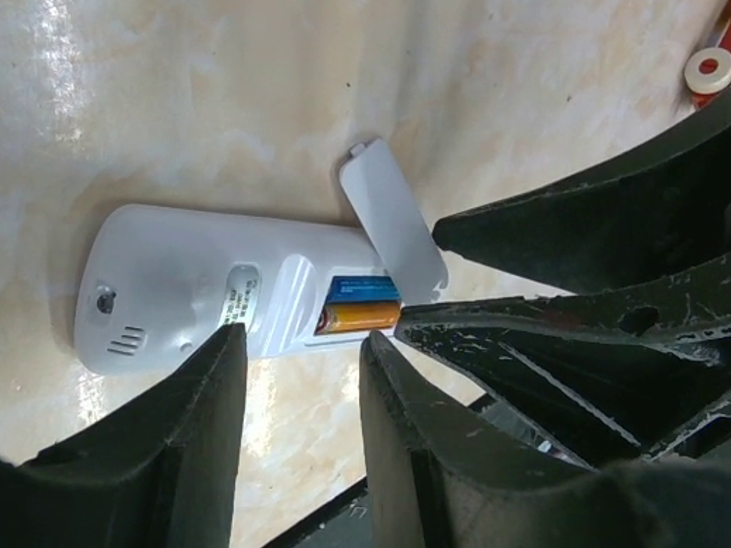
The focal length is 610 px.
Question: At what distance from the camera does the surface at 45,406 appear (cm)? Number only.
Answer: 15.4

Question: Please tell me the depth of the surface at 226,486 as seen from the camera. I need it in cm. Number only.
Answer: 10.9

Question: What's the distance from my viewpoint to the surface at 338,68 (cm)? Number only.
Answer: 18.5

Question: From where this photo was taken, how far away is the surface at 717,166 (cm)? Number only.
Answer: 17.8

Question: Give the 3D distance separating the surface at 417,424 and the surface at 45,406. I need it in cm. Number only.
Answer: 11.4

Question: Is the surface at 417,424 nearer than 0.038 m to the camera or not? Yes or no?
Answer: no

